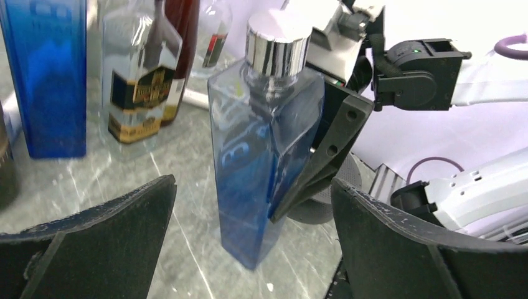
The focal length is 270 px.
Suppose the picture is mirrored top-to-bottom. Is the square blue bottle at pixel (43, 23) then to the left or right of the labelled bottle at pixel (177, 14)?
Left
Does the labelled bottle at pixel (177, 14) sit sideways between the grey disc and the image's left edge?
Yes
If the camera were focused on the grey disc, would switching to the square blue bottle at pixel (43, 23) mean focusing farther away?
No
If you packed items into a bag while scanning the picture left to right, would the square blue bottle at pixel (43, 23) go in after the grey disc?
No
